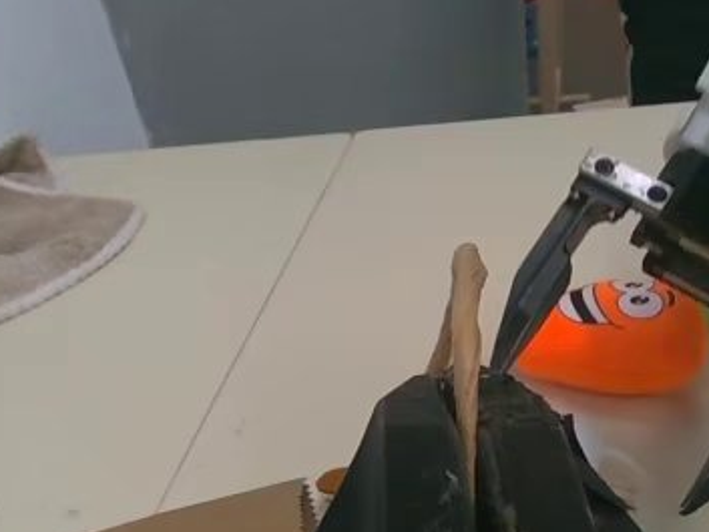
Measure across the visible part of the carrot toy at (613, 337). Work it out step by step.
Physical size ~ 4.9 cm
Edge pixels: (613, 282), (613, 392)
Size in pixels = 392 - 282 = 110 px
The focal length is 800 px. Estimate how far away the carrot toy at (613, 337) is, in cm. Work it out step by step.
Depth = focal length * physical size / size in pixels = 800 * 4.9 / 110 = 35.6 cm
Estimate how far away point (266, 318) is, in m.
0.473
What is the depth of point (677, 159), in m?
0.224
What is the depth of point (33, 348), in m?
0.488
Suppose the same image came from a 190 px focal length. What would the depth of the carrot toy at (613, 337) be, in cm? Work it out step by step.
Depth = focal length * physical size / size in pixels = 190 * 4.9 / 110 = 8.5 cm
